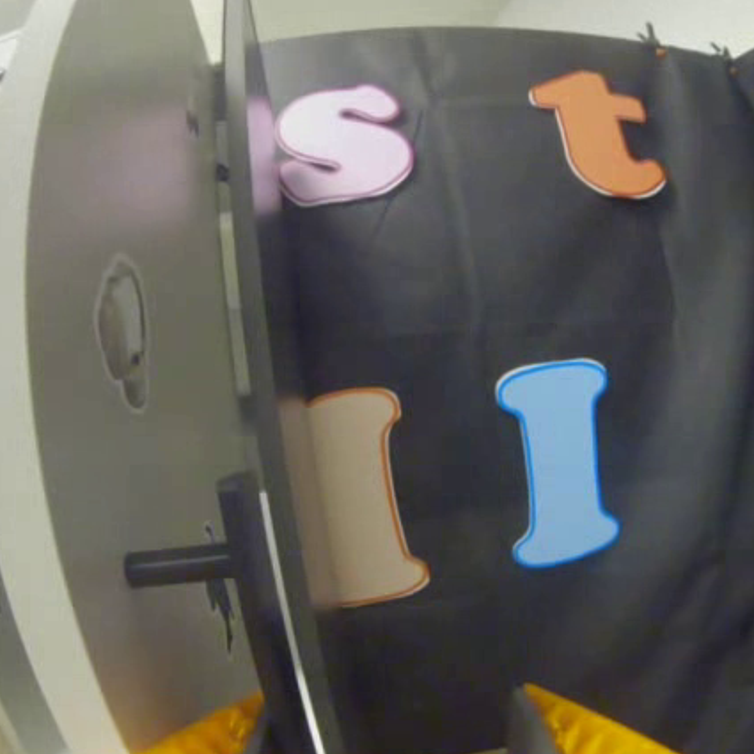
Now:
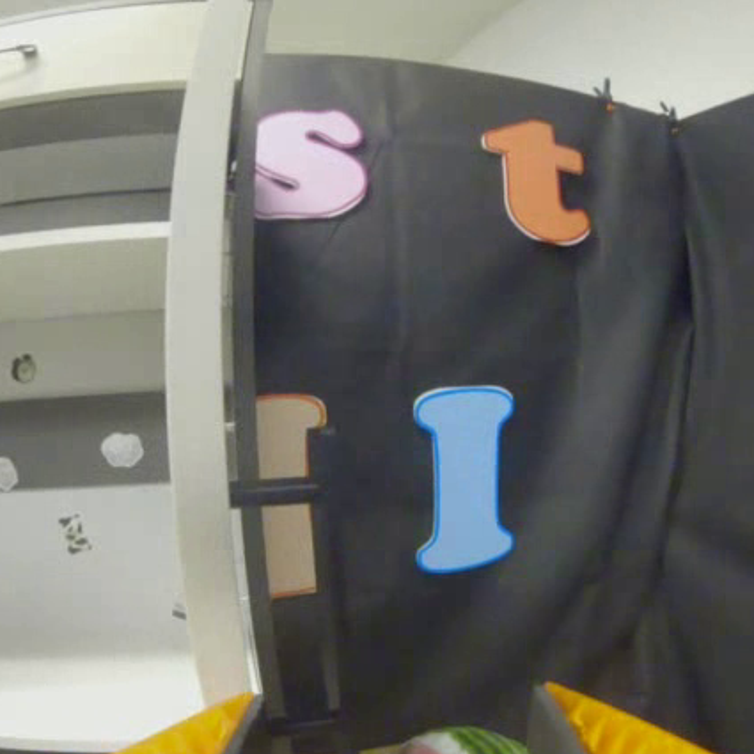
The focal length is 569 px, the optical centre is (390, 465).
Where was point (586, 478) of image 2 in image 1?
[694, 453]
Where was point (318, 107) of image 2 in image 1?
[347, 84]
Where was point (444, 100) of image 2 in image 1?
[481, 61]
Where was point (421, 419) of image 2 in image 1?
[505, 402]
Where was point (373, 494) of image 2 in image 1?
[461, 487]
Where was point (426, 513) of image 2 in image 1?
[521, 504]
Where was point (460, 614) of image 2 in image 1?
[566, 610]
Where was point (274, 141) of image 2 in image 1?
[305, 124]
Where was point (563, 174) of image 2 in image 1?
[625, 124]
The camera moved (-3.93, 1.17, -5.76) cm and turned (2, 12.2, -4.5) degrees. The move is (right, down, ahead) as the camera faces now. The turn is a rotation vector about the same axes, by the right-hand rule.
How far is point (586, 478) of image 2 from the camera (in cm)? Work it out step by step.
Same point in image 1: (694, 453)
Lens distortion: too large to triangulate
Depth by eye ≈ 79.6 cm
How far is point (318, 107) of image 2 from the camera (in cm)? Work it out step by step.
Same point in image 1: (347, 84)
Lens distortion: too large to triangulate
Depth by eye ≈ 67.4 cm
